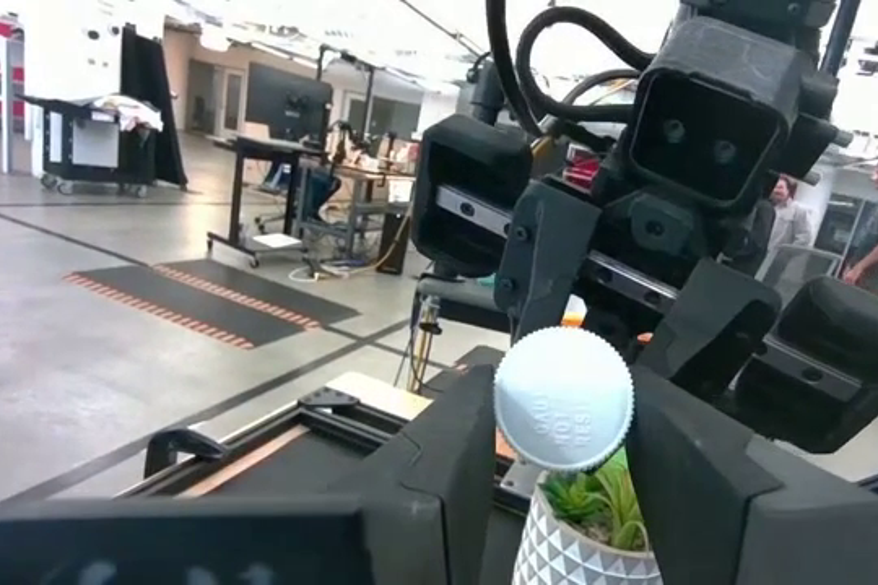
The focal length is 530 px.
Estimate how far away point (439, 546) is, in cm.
6.0
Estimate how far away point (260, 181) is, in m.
4.374
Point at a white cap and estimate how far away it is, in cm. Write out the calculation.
Location: (563, 384)
Edges: (564, 327), (564, 470)
Span in the image = 470 − 327 = 143 px
Physical span ≈ 2.4 cm
Distance from the camera = focal length × physical span ÷ span in the image = 530 × 2.4 ÷ 143 = 8.9 cm
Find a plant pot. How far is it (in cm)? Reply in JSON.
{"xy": [563, 559], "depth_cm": 40.3}
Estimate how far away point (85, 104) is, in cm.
451.0
